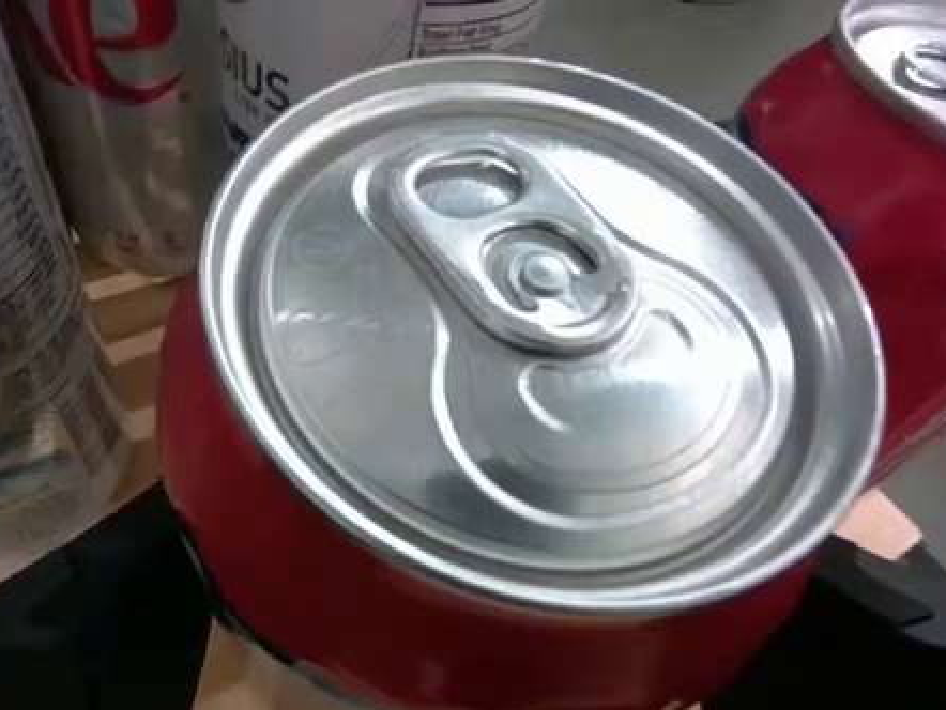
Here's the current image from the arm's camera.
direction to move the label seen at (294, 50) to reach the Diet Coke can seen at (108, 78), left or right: left
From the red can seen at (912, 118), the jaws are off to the left as seen in the photo.
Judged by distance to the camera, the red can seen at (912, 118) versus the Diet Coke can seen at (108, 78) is closer.
